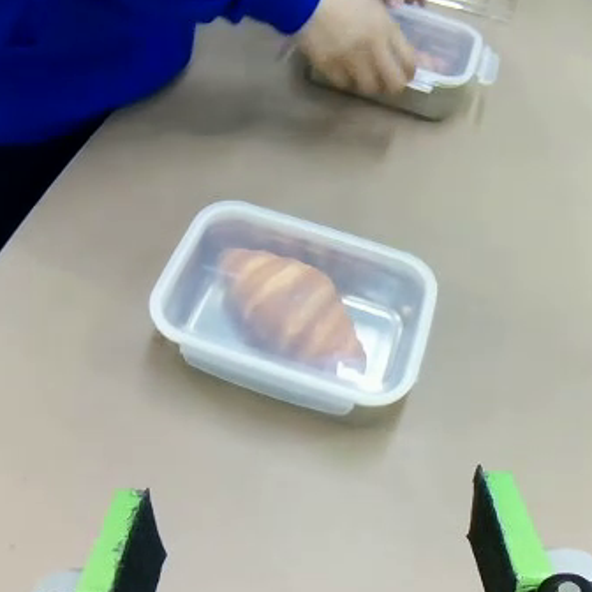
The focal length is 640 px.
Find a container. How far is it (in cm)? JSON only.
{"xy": [384, 291], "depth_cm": 50.7}
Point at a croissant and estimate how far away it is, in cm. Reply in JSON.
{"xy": [284, 300], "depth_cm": 47.3}
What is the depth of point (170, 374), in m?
0.471
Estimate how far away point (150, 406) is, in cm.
45.6
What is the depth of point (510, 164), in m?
0.644
